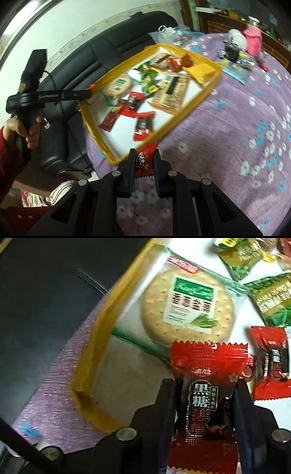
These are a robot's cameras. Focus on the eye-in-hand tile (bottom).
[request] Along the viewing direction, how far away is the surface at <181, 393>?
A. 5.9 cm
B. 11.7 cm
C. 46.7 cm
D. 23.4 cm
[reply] B.
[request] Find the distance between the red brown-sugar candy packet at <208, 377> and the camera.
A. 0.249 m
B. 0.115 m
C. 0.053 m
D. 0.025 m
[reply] B.
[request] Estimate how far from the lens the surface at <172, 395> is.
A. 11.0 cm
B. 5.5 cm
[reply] A.
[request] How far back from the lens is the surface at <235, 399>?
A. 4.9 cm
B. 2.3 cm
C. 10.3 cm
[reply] C.
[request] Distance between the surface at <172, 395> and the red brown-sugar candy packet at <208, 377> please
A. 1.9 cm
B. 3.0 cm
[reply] A.
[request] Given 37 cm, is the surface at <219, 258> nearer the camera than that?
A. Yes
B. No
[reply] A.
